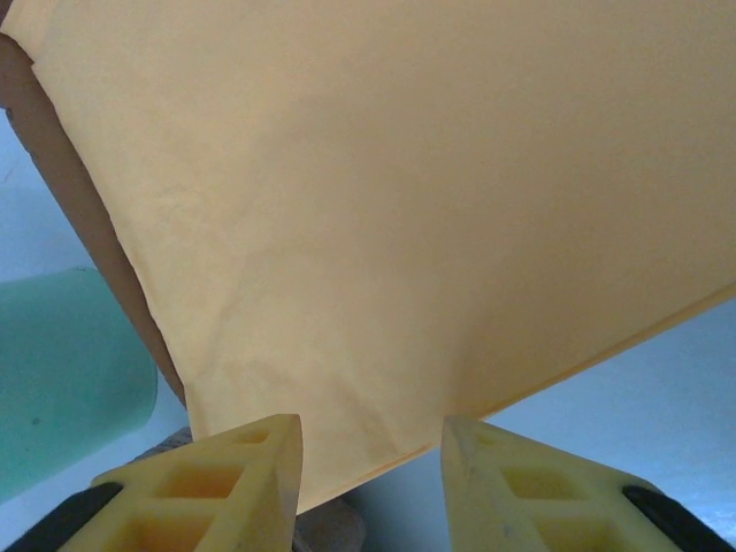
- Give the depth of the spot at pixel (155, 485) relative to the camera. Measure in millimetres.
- I'd estimate 64 millimetres.
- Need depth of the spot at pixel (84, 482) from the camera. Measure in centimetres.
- It's 31.2 centimetres away.
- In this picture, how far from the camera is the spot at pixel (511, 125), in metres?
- Its depth is about 0.107 metres.
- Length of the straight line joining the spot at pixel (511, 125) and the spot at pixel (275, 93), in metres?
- My estimate is 0.072 metres.
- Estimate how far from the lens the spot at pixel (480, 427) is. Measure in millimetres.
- Roughly 84 millimetres.
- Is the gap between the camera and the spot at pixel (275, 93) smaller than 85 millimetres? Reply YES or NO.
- NO.
